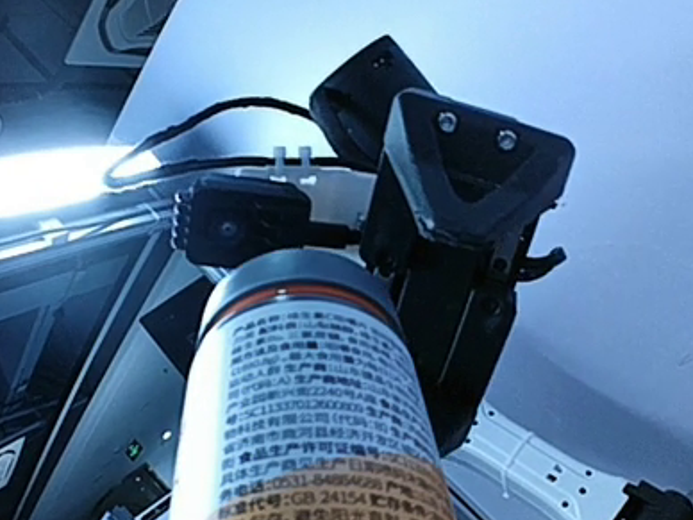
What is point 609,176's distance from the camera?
0.591 meters

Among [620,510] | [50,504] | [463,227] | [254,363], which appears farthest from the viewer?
[50,504]

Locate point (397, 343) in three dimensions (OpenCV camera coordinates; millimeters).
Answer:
(10, 16, 117)

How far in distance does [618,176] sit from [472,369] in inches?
17.03

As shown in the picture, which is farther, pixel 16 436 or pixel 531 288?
pixel 16 436

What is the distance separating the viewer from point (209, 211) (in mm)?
238

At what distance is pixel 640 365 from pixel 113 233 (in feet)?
2.055

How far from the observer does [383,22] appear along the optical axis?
0.656 m

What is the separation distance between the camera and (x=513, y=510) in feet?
2.318

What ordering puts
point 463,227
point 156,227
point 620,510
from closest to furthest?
point 463,227 → point 620,510 → point 156,227

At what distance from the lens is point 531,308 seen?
2.182 ft

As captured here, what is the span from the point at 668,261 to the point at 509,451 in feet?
0.892

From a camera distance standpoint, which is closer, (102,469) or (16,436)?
(16,436)

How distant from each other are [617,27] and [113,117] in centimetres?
275.8

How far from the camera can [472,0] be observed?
60.6cm

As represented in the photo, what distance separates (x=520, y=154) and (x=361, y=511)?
0.488 ft

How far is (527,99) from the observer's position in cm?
60.9

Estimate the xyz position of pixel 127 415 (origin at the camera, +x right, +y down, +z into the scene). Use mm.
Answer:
(-1847, 1323, 4803)

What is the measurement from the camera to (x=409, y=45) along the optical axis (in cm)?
65.0

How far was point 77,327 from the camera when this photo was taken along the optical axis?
4.105 metres

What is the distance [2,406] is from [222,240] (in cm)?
476.2

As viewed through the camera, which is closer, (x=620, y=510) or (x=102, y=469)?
(x=620, y=510)

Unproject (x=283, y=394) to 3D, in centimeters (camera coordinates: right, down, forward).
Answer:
(-1.0, 2.1, 9.5)
